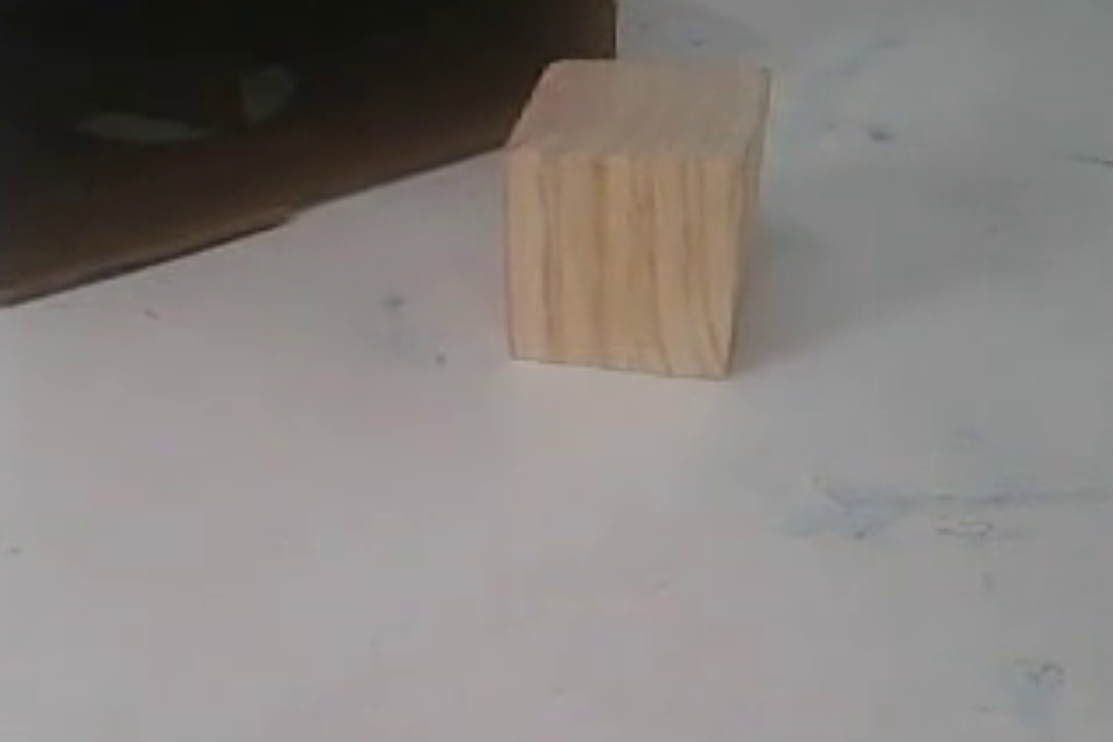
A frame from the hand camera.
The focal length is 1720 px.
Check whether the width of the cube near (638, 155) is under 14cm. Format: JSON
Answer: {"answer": true}
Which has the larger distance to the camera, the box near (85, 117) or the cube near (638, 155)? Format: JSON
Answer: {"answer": "box"}
